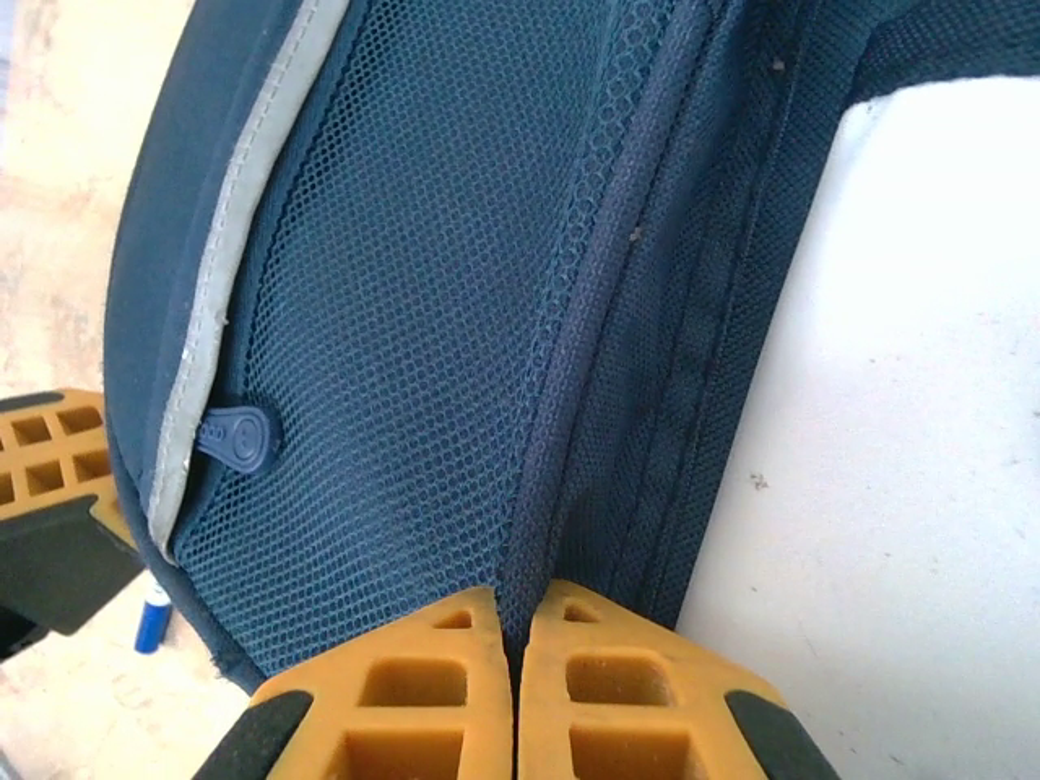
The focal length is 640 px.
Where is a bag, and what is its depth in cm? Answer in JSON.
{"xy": [449, 264], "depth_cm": 11.1}
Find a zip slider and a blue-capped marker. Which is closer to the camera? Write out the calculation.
Zip slider: pixel (239, 437), depth ≈ 12.1 cm
Blue-capped marker: pixel (156, 613), depth ≈ 35.5 cm
Compare the depths: 12.1 < 35.5
Closer: zip slider
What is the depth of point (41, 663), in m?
0.47
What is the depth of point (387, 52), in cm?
11.9
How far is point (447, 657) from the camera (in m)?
0.07
